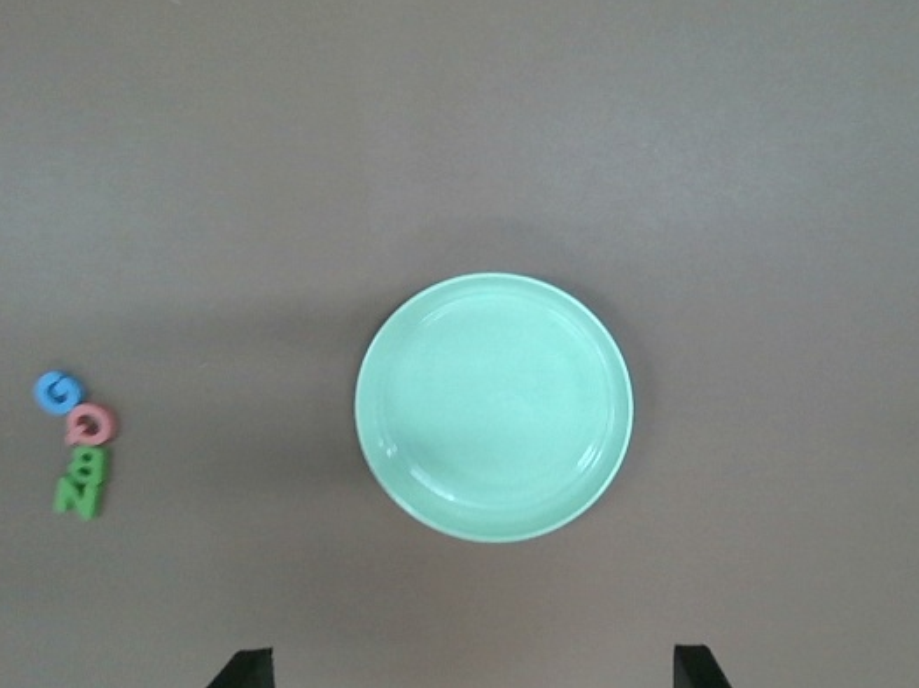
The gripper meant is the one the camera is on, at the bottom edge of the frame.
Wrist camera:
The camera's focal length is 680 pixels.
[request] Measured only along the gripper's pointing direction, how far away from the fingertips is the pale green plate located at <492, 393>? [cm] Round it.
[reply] 34 cm
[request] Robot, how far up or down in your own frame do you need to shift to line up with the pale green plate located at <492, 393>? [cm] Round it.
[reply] up 3 cm
